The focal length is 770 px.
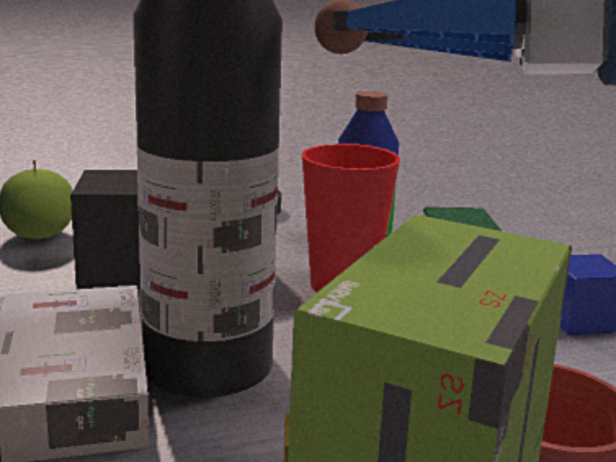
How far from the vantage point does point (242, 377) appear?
19.49 inches

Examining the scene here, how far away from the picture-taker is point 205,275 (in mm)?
461

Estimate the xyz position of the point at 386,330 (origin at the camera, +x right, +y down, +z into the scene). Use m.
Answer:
(0.021, 0.027, 0.208)

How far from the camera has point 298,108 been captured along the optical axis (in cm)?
136.8

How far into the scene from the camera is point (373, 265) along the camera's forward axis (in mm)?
250

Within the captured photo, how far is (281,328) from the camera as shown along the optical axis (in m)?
0.58

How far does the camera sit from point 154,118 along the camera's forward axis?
0.44m

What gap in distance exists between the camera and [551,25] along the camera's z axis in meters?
0.42

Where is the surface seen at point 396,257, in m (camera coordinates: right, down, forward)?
(0.030, 0.009, 0.257)

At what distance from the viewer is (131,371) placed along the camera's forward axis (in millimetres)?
449

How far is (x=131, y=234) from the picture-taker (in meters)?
0.62

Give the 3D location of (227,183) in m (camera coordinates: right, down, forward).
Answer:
(-0.047, -0.028, 0.443)
